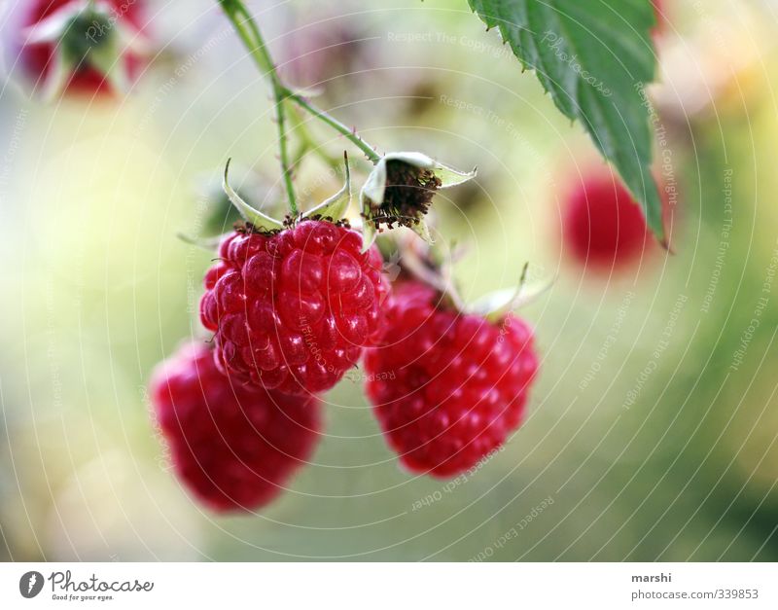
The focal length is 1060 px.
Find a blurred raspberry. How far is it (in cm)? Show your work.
Location: (446, 382)
Edge pixels: (431, 289), (462, 470)
Size in pixels = √((462 - 431)² + (470 - 289)²) = 184 px
Actual size ≈ 2.1 cm
Distance = focal length × actual size / size in pixels = 1060 × 2.1 / 184 = 12.1 cm
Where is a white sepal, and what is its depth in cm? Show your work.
Location: (416, 161)
Edge pixels: (365, 181), (477, 167)
Size in pixels = √((477 - 365)² + (181 - 167)²) = 113 px
Actual size ≈ 1.0 cm
Distance = focal length × actual size / size in pixels = 1060 × 1.0 / 113 = 9.4 cm
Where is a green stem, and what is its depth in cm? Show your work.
Location: (335, 125)
Edge pixels: (286, 89), (380, 158)
Size in pixels = √((380 - 286)² + (158 - 89)²) = 117 px
Actual size ≈ 1.1 cm
Distance = focal length × actual size / size in pixels = 1060 × 1.1 / 117 = 10.0 cm
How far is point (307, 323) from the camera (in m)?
0.10
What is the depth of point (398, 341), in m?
0.12
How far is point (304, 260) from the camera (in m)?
0.10
